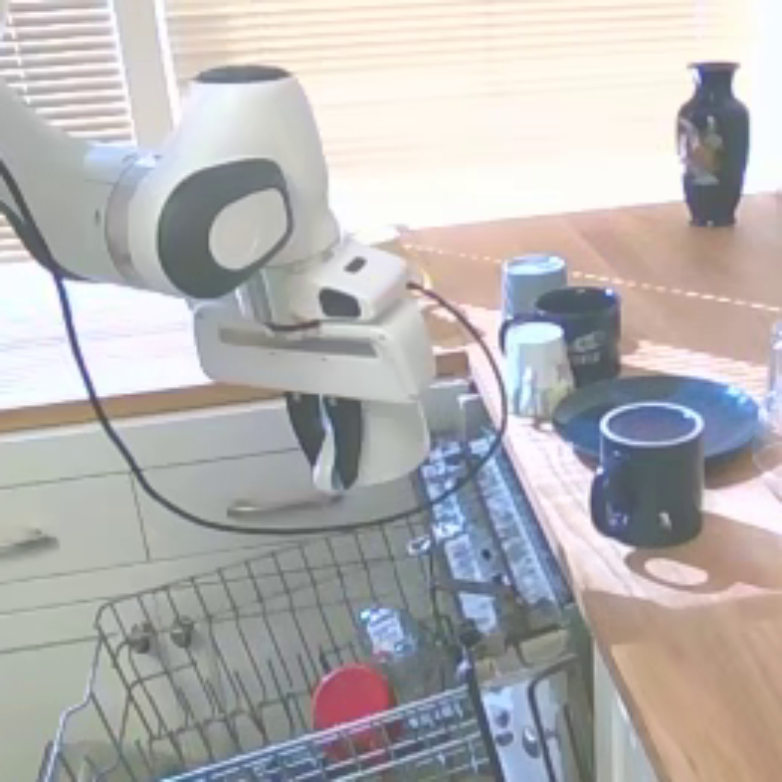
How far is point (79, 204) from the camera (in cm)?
75.3
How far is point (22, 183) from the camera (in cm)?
75.5
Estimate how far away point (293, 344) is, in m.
0.89
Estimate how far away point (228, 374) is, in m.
0.93
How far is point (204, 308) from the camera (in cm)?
90.5
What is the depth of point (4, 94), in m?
0.72
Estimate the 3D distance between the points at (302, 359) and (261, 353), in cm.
3.8
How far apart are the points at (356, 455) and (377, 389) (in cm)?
10.0
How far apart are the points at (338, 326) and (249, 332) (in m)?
0.10
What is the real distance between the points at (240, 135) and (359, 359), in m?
0.19
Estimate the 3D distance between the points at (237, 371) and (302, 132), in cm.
21.9
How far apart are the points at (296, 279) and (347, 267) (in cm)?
3.9
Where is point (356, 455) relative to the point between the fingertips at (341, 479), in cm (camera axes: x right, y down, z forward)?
1.4, -2.1, -1.4
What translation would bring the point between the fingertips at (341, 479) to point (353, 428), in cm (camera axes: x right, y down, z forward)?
1.4, -4.3, -3.4
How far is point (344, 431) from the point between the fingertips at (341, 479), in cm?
6.3
